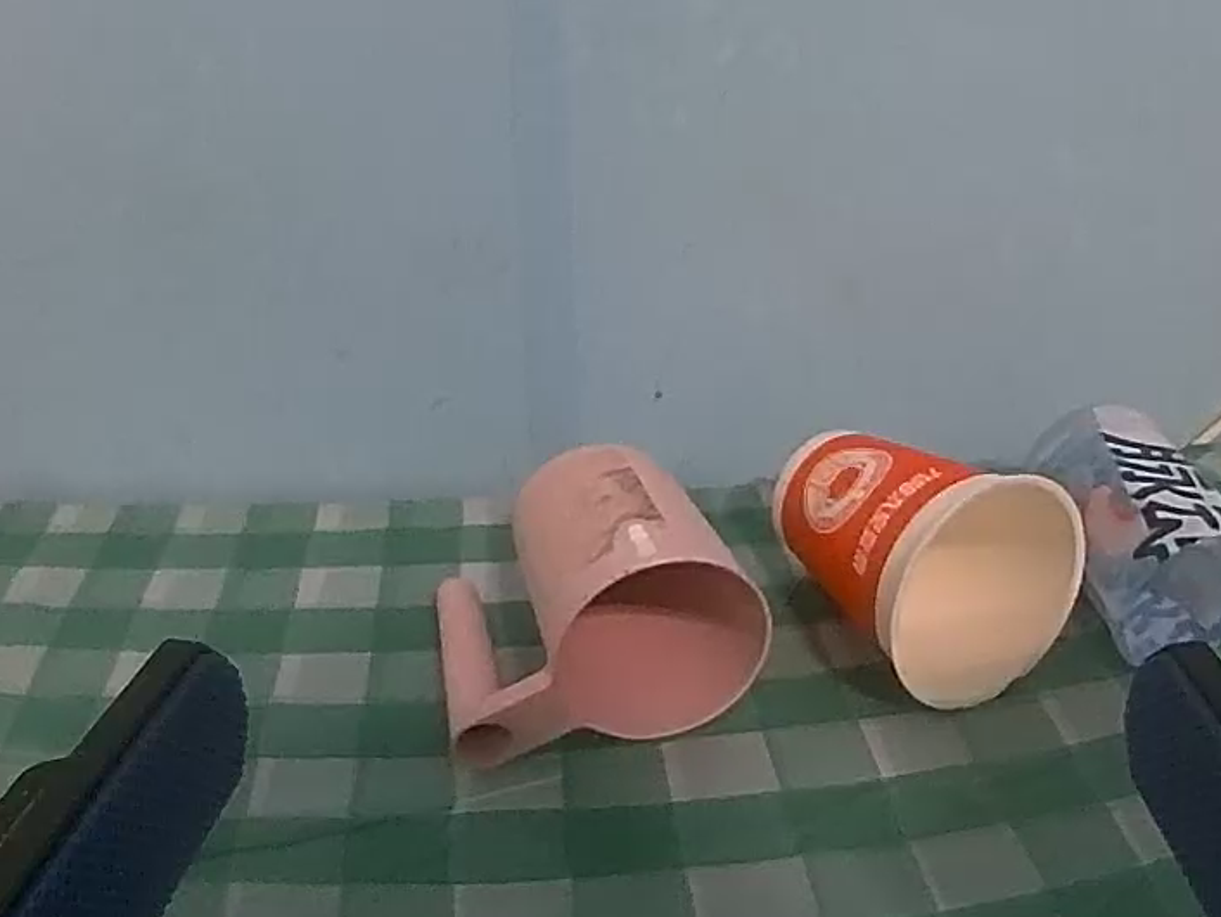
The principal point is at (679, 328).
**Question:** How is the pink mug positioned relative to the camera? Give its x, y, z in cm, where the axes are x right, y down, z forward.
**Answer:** (-0.9, 10.1, 35.8)

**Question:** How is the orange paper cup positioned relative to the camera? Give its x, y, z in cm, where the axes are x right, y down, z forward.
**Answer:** (9.5, 8.3, 35.8)

